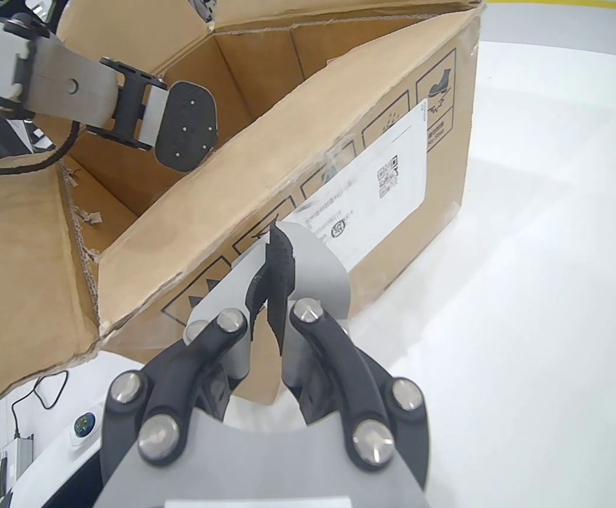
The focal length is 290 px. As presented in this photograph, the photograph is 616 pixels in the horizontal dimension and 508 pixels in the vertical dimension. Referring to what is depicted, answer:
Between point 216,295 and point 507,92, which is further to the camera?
point 507,92

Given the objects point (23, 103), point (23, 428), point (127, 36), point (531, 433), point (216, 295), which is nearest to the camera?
point (216, 295)

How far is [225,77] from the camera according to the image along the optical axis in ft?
1.121

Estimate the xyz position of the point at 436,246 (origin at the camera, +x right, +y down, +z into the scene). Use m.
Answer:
(0.108, -0.007, 0.252)

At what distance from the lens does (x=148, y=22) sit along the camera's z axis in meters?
0.269

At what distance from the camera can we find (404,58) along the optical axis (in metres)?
0.135

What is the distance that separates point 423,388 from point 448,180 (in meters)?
0.146

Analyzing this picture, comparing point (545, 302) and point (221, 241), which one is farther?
point (545, 302)

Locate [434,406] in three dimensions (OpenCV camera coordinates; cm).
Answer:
(8.1, 9.9, 19.3)

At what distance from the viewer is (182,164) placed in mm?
186

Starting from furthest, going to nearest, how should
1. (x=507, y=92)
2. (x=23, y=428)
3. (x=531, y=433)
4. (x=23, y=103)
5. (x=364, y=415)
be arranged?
(x=23, y=428) > (x=507, y=92) > (x=531, y=433) > (x=23, y=103) > (x=364, y=415)

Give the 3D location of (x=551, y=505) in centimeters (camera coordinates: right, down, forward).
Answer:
(13.1, 13.4, 15.0)

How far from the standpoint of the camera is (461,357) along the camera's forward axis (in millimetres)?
204

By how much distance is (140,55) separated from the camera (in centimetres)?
27.8

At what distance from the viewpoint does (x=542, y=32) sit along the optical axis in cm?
135.7

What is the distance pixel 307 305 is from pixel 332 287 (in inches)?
0.58

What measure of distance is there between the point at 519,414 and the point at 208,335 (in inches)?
7.81

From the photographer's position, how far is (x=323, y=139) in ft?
0.397

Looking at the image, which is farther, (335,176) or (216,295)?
(335,176)

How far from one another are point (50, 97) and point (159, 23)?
0.733ft

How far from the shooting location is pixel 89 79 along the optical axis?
0.470ft

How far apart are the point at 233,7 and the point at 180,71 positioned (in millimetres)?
92

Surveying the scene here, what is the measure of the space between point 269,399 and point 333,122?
193 mm
